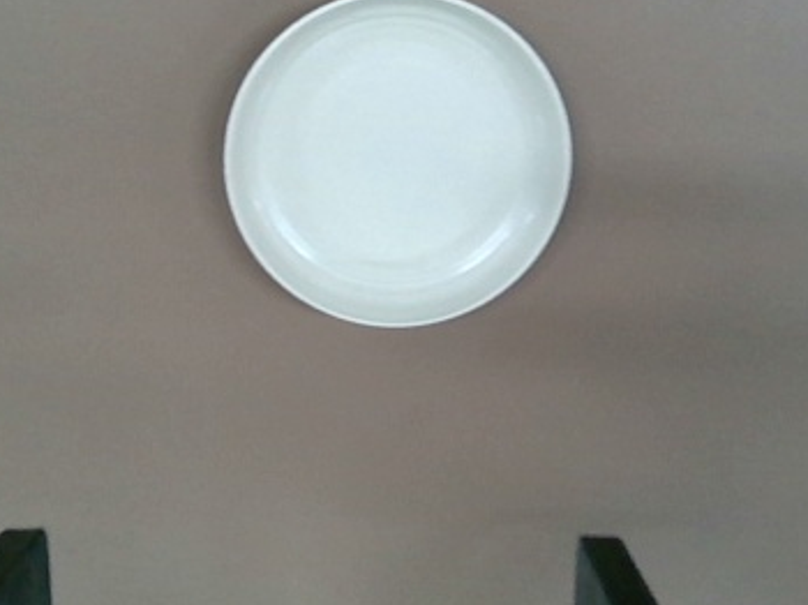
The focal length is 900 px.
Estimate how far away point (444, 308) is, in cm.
54.6
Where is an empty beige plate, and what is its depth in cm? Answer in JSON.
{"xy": [398, 160], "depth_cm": 53.5}
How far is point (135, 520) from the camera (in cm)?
60.2
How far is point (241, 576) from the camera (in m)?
0.617
